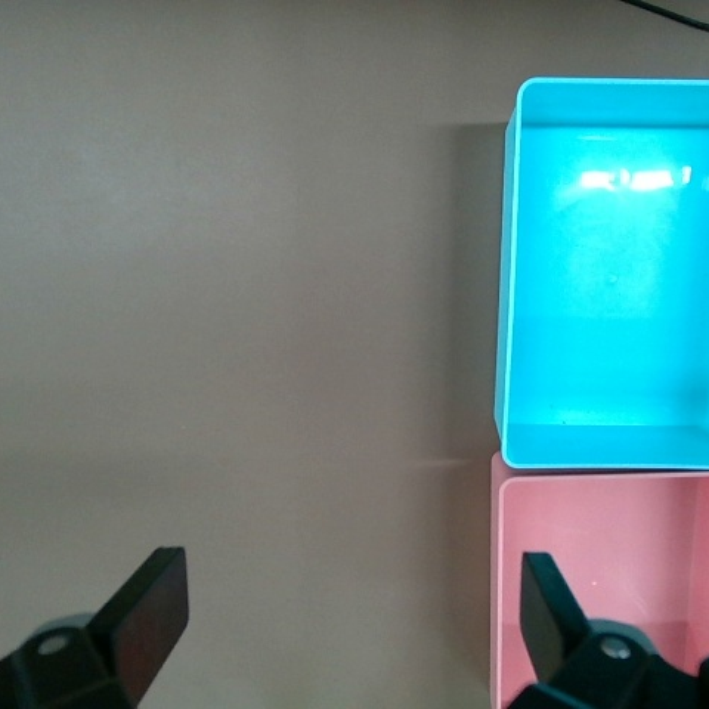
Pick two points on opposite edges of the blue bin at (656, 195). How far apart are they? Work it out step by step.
Physical size ≈ 32.2 cm
Edge pixels: (649, 466), (665, 80)
Size in pixels = √((665 - 649)² + (466 - 80)²) = 386 px
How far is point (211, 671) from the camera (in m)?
0.640
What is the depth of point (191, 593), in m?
0.625
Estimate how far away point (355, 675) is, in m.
0.641
